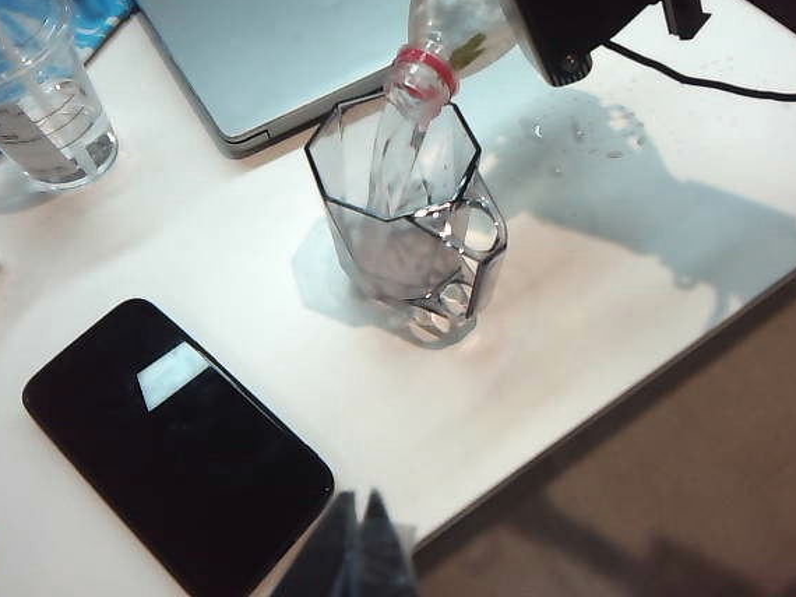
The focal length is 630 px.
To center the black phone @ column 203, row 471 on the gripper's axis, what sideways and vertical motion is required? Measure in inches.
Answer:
left by 3.9 inches and down by 6.3 inches
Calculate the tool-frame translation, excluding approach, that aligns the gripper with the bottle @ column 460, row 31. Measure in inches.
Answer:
right by 1.0 inches and up by 1.2 inches
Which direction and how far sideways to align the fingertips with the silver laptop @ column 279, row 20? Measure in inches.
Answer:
left by 3.8 inches
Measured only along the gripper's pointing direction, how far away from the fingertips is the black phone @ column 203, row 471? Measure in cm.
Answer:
around 15.7 centimetres
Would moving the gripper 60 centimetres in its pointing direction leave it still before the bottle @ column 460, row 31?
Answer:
nope
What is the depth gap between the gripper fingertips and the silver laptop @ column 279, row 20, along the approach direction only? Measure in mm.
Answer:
around 426 millimetres
